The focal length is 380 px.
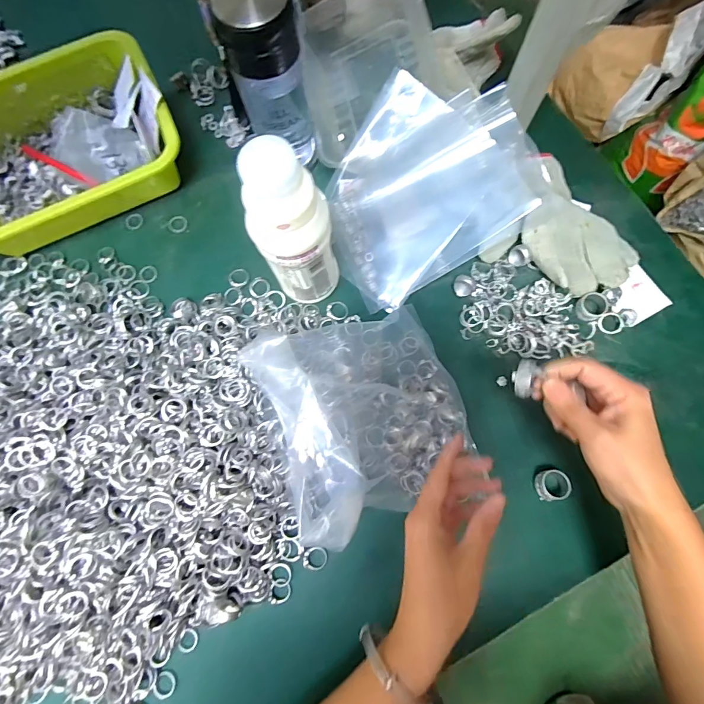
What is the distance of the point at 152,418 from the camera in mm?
347

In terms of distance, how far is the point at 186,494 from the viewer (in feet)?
1.12

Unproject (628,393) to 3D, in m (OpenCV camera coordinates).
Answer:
(0.195, 0.029, 0.271)

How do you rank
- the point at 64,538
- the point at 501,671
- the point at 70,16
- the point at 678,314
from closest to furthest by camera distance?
the point at 64,538, the point at 678,314, the point at 70,16, the point at 501,671

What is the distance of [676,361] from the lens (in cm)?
40.5

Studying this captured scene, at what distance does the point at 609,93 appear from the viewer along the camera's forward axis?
1.02m

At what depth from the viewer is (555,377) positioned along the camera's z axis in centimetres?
29.0

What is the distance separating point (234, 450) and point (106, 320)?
21.2cm

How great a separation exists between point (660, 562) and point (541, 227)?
313 millimetres

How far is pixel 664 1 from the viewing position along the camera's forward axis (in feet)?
4.01

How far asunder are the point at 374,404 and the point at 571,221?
0.28 m

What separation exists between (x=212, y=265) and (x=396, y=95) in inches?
10.32

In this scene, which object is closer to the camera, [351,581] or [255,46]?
[255,46]

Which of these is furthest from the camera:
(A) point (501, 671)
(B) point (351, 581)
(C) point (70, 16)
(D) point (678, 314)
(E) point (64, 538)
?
(A) point (501, 671)

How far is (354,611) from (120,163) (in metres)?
0.54

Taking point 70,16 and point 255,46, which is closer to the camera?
point 255,46

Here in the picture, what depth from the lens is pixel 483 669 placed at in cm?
102.9

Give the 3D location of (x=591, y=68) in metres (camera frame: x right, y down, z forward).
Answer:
(0.645, -0.765, 1.039)

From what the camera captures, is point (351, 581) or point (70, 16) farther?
point (70, 16)

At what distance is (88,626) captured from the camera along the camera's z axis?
1.074ft

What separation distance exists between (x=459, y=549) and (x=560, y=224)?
33.4cm

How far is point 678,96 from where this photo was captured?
1.02 metres

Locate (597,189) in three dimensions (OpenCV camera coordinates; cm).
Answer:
(28.6, -19.0, 44.9)
